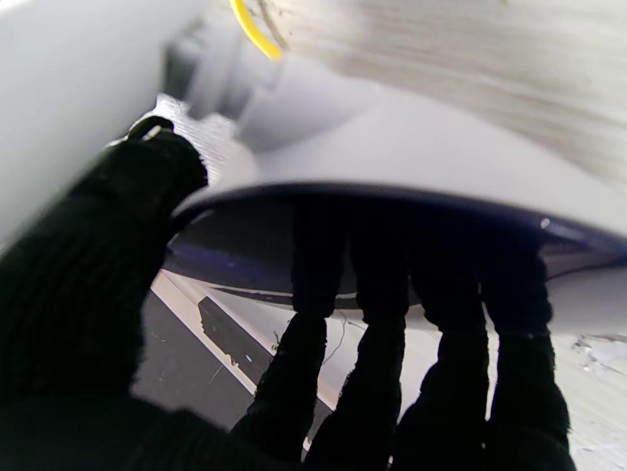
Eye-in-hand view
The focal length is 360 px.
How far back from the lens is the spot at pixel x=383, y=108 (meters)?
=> 0.121 meters
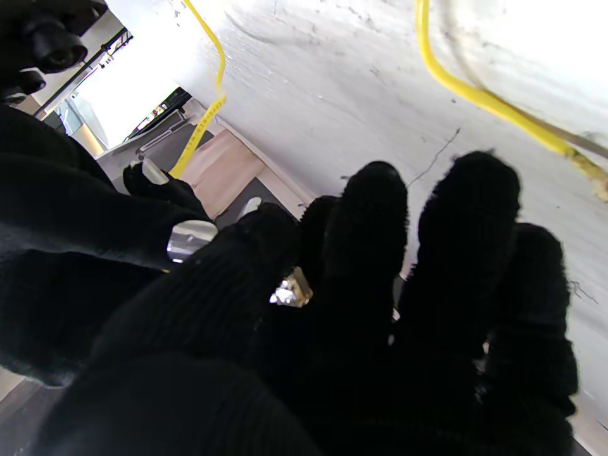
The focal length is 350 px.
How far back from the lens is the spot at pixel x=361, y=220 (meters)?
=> 0.090 meters
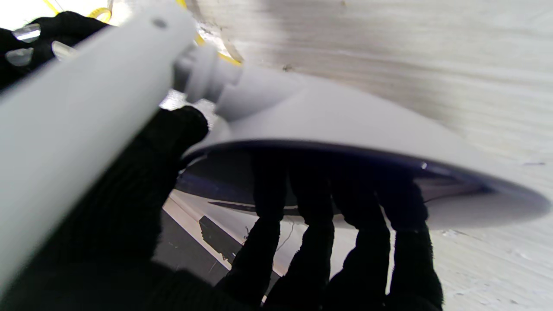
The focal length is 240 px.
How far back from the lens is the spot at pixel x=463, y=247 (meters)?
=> 0.146 meters
